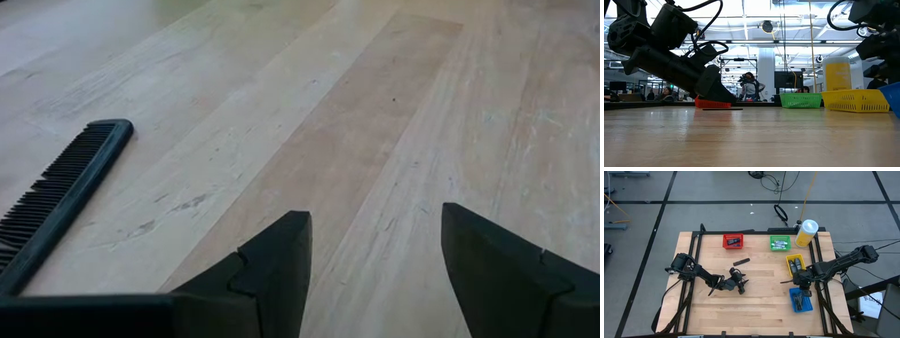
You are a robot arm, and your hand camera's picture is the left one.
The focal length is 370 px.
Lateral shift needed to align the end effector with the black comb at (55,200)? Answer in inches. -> From here, 5.0 in left.
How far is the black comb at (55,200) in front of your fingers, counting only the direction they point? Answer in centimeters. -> 3.7 cm in the pointing direction.
